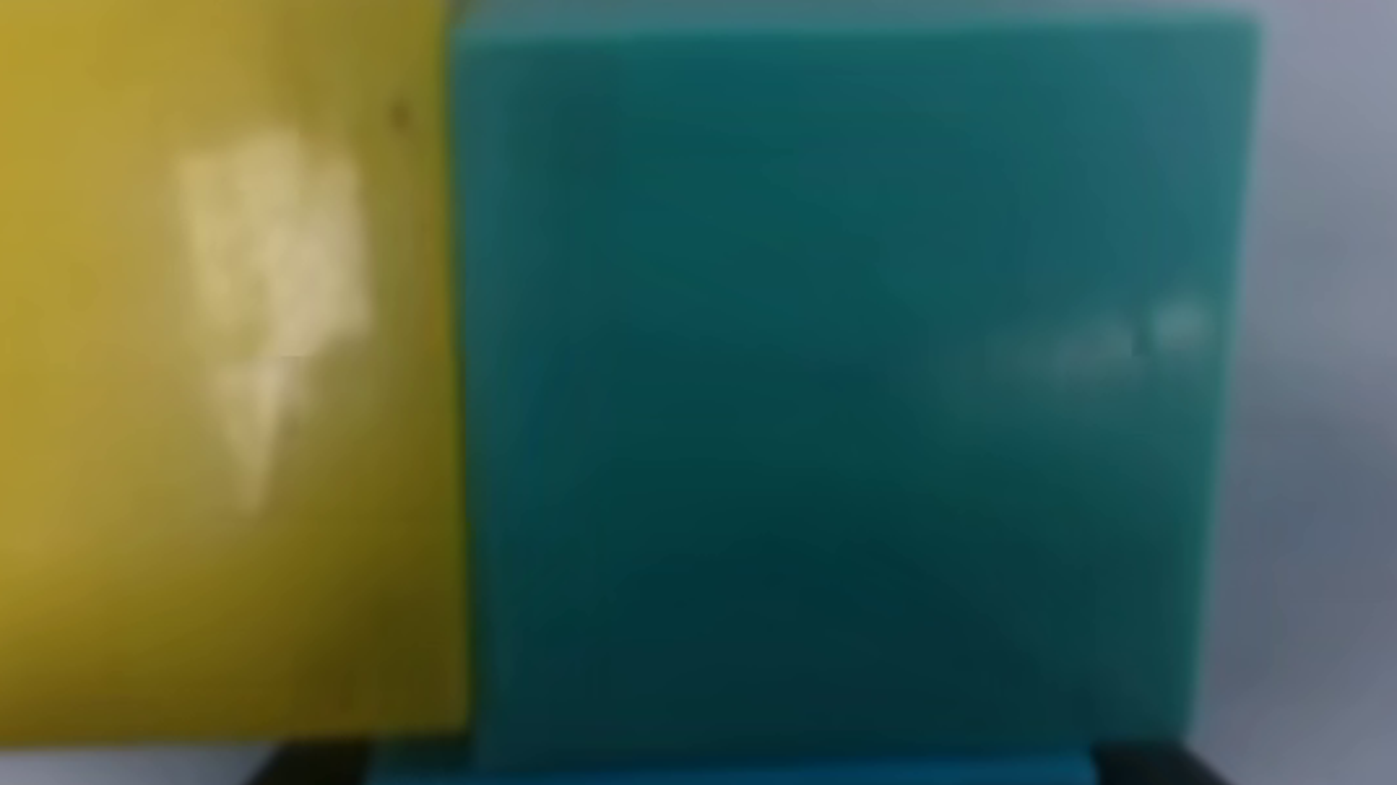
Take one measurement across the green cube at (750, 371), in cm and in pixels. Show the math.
Physical size ≈ 4.0 cm
Endpoints: (469, 371), (1226, 371)
Apparent size = 1226 - 469 = 757 px
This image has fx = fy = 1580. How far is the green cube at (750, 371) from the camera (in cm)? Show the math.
Distance = focal length × physical size / apparent size = 1580 × 4.0 / 757 = 8.3 cm
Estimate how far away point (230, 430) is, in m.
0.082
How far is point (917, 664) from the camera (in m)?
0.089
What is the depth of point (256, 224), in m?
0.080
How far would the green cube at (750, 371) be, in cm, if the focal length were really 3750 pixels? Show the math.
Distance = focal length × physical size / apparent size = 3750 × 4.0 / 757 = 19.8 cm
